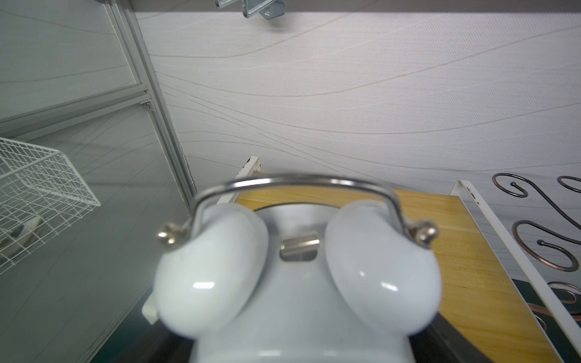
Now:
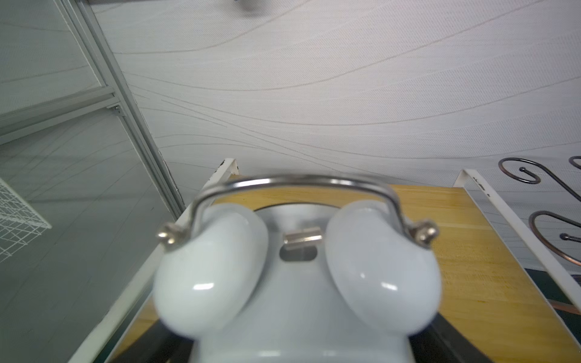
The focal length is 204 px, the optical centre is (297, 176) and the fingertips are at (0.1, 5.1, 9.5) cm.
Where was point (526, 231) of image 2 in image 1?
[510, 239]
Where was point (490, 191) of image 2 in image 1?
[480, 201]
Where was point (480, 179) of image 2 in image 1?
[472, 189]
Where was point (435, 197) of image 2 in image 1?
[433, 202]
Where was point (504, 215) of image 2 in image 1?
[493, 225]
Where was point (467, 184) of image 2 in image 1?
[462, 194]
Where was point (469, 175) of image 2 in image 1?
[463, 186]
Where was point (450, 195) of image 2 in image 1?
[446, 202]
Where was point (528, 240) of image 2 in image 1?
[511, 248]
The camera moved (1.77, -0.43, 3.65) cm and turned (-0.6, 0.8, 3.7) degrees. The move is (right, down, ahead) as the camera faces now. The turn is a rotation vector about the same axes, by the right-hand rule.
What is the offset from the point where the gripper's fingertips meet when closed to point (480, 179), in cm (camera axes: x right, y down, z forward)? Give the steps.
Match in image 1: (472, 189)
Lens distortion: small
Corrected for the turn = (472, 189) rotated by (0.6, -0.8, -3.7) degrees = (467, 176)
Parallax in x = 467 - 480 = -13 px
Pixels from centre = 467 - 297 = 170 px
Depth = (focal length * move right - pixels from centre * move ahead) / parallax = (204 * 1.77 - 170 * 3.65) / (-13) = (361.08 - 620.5) / (-13) = -259.42 / (-13) = 20.0 cm
Right of the camera = (x - centre x) * depth / focal length = (480 - 297) * 20.0 / 204 = 17.9 cm
Down from the camera = (y - centre y) * depth / focal length = (179 - 176) * 20.0 / 204 = 0.3 cm
Offset = (right, down, depth) - fingertips = (17.9, 0.3, 20.0) - (0.1, 5.1, 9.5) = (17.8, -4.8, 10.5) cm
If I closed now, would that point be between the fingertips? no
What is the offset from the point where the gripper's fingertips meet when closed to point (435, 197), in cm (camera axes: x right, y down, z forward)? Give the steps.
Match in image 1: (433, 202)
Lens distortion: small
Corrected for the turn = (433, 202) rotated by (0.6, -0.8, -3.7) degrees = (430, 191)
Parallax in y = 191 - 197 = -6 px, too small to triangulate
Depth by eye ≈ 22.6 cm
Right of the camera ≈ 15.3 cm
Down from the camera ≈ 2.1 cm
Offset = (right, down, depth) - fingertips = (15.3, 2.1, 22.6) - (0.1, 5.1, 9.5) = (15.2, -3.0, 13.1) cm
If I closed now, would that point be between the fingertips? no
